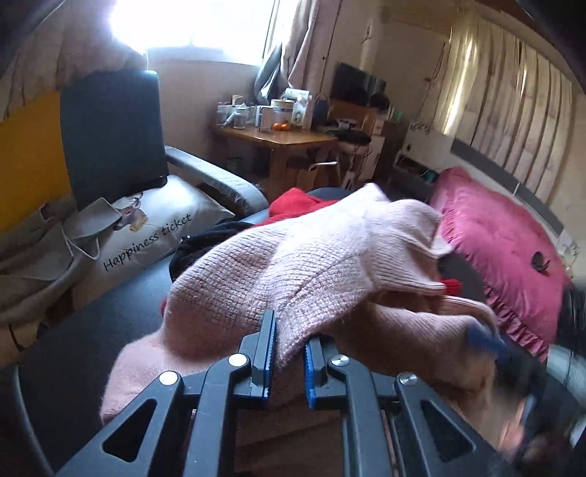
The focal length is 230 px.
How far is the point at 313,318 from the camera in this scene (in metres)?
0.101

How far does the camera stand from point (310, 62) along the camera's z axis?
1124mm

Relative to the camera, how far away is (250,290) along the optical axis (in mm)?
137

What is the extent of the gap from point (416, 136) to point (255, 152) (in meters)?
2.171

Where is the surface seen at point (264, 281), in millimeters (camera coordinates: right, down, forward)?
(-15, 18, 138)

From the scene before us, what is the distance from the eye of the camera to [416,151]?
2283 millimetres

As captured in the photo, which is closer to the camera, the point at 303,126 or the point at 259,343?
the point at 259,343

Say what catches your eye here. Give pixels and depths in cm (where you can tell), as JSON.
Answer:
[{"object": "black round table", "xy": [73, 352]}, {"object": "cluttered wooden desk", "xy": [286, 139], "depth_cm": 99.0}, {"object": "pink knitted sweater", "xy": [311, 268], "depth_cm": 13.0}, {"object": "red garment", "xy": [297, 206]}, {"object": "printed cushion", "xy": [147, 235], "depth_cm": 50.2}, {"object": "magenta cushion", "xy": [505, 250]}]

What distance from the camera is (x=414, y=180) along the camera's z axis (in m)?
2.173

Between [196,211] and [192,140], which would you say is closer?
[196,211]

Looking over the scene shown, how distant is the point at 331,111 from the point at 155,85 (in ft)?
5.108

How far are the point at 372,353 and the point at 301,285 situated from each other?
0.341ft

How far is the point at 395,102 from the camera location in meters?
2.130

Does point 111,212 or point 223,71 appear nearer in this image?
point 111,212

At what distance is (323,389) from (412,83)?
3196mm

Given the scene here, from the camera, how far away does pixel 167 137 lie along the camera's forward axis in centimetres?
90.2

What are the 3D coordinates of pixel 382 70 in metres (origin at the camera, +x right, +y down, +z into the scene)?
(1.164, -2.251, 1.934)

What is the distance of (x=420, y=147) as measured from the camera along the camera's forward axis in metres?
2.239
